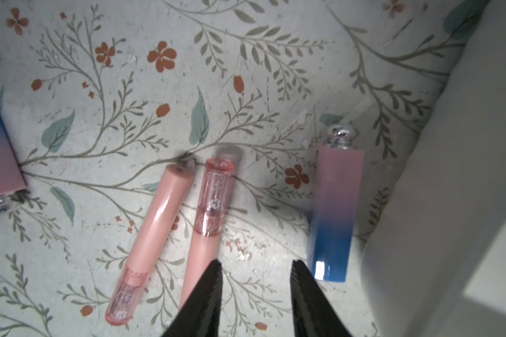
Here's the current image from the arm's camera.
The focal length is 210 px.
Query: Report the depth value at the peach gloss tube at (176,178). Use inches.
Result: 5 in.
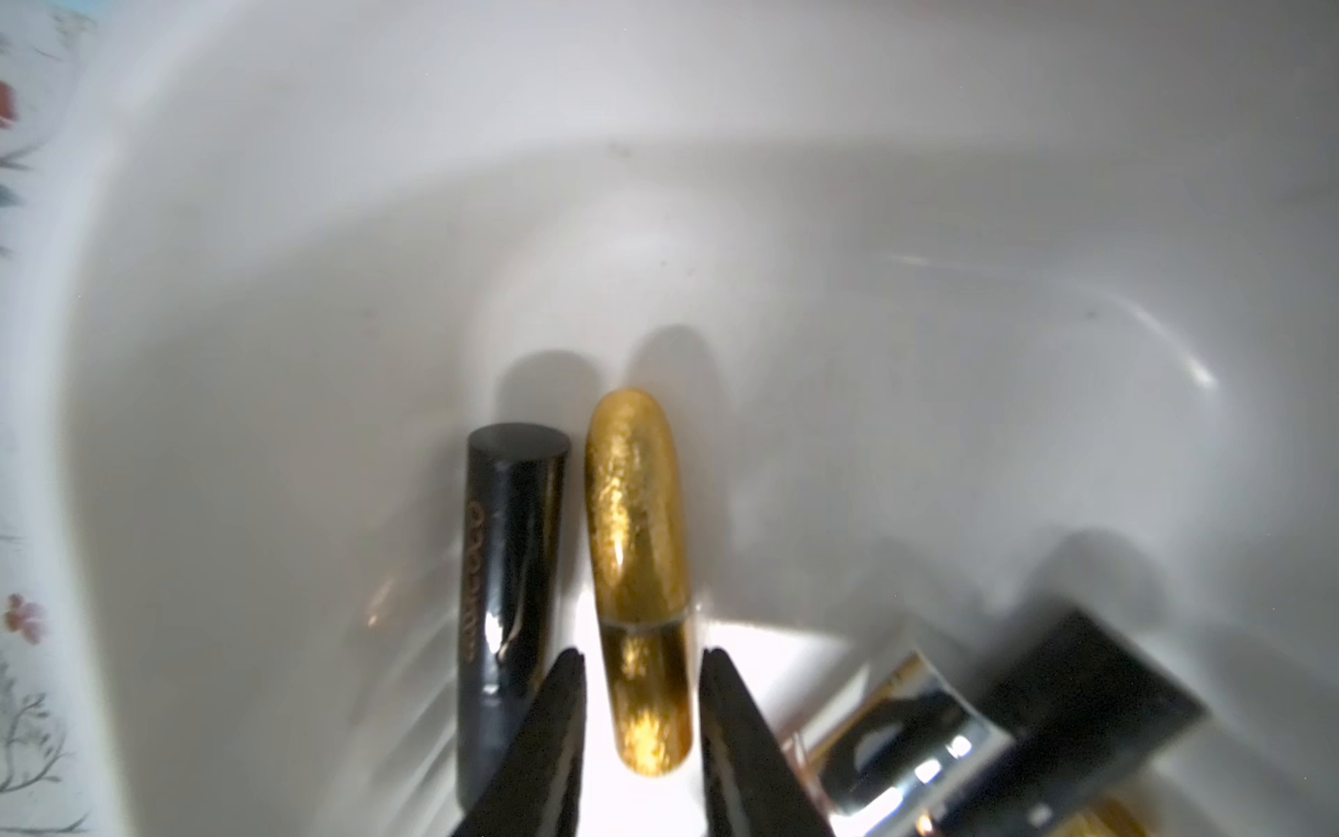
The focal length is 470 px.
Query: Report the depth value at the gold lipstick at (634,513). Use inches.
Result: 3 in.
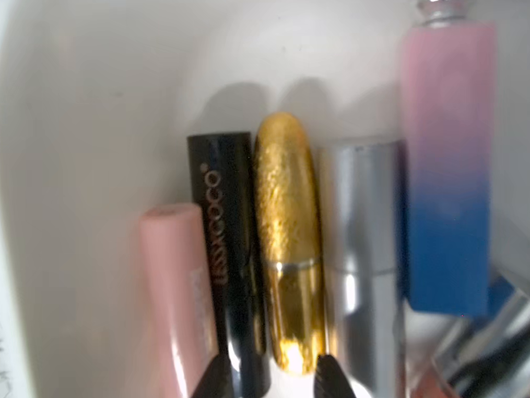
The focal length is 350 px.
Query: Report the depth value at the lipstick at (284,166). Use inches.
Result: 4 in.
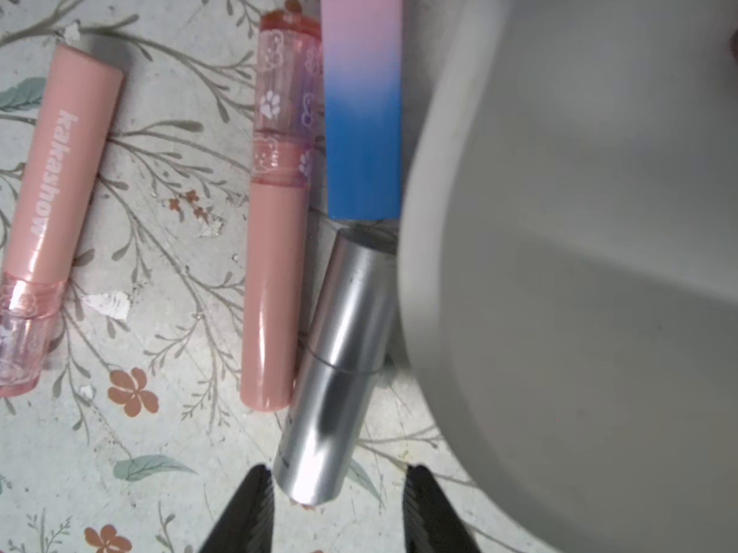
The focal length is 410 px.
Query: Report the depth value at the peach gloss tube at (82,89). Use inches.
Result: 5 in.
